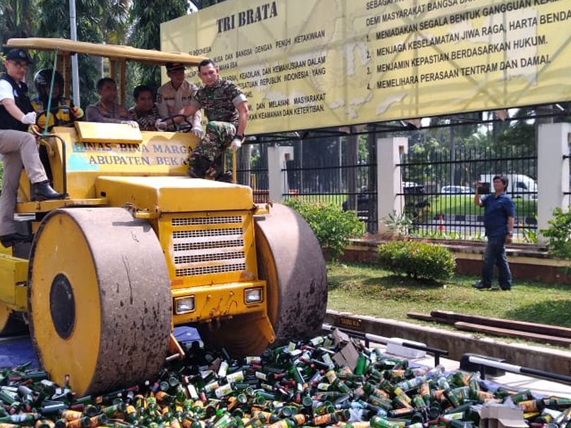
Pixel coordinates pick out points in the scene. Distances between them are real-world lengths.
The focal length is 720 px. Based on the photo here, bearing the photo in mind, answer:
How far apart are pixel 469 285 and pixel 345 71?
5505 mm

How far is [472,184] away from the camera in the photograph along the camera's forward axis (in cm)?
1254

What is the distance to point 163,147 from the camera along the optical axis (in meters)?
7.38

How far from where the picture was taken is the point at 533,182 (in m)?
11.8

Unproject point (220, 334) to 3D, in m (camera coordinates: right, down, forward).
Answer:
(-0.63, 1.17, 7.01)

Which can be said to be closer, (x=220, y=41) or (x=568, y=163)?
(x=568, y=163)

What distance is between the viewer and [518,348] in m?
7.01

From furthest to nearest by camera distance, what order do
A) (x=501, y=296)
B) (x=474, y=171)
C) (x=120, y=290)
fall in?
(x=474, y=171) → (x=501, y=296) → (x=120, y=290)

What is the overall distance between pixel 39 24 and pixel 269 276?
23.7 meters

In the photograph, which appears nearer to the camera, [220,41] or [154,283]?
[154,283]

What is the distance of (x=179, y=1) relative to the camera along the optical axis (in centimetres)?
2424

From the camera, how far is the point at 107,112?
776 cm

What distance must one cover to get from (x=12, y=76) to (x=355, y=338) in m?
4.36

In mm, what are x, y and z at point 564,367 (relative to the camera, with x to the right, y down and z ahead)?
(2551, 1406, 6524)

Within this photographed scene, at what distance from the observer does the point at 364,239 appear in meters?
13.7

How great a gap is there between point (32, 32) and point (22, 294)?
3742cm

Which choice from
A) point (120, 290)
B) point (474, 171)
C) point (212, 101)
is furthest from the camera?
point (474, 171)

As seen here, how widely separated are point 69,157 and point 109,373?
2.33 m

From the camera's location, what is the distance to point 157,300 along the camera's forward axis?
5.53 m

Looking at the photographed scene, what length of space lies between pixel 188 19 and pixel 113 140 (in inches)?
516

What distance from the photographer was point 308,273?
654 centimetres

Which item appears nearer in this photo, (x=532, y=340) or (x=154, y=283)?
(x=154, y=283)

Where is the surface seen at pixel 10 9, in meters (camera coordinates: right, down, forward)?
(-17.78, -13.26, 47.35)
